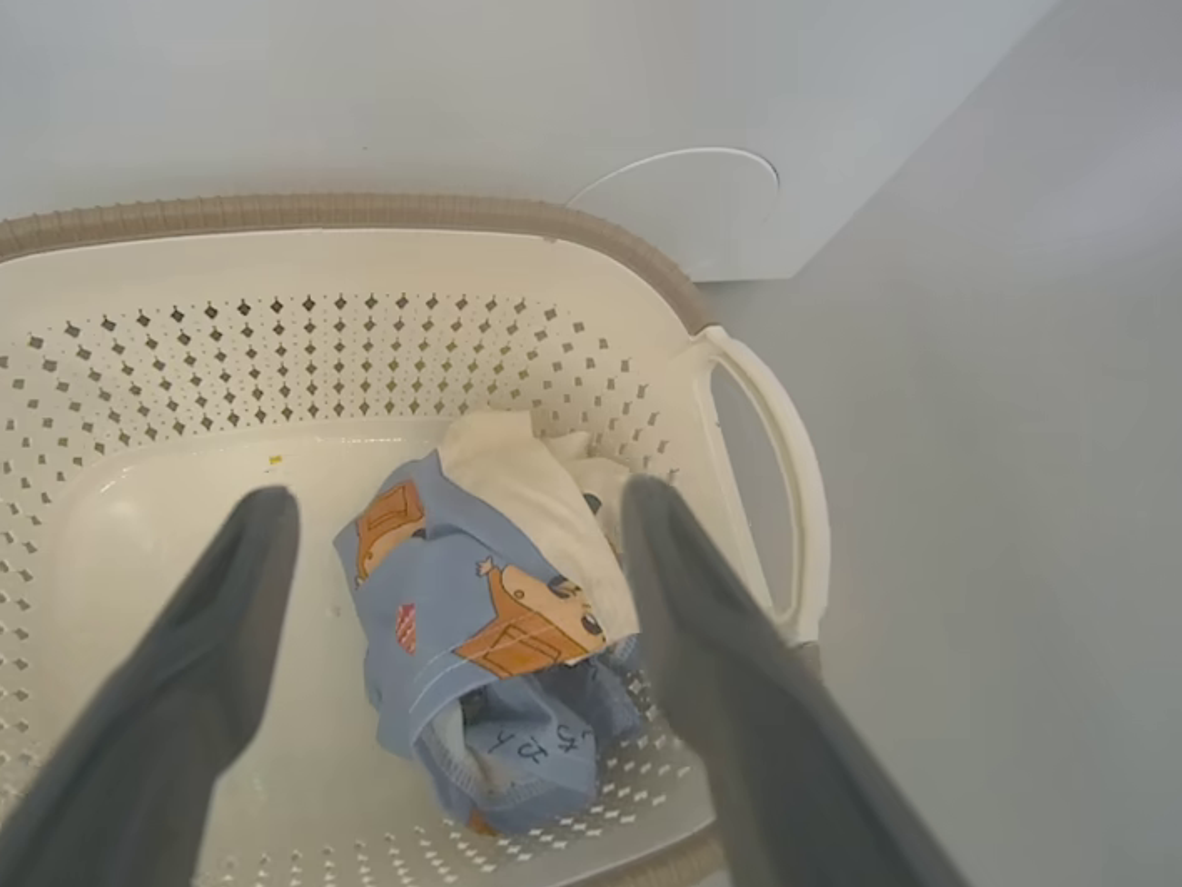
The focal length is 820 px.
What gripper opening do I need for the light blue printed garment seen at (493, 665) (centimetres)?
Approx. 9 centimetres

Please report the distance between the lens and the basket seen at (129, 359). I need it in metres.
Approx. 0.33 metres

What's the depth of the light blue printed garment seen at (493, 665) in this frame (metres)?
Approx. 0.26 metres

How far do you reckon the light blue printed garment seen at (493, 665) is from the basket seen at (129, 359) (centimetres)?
Approx. 19 centimetres

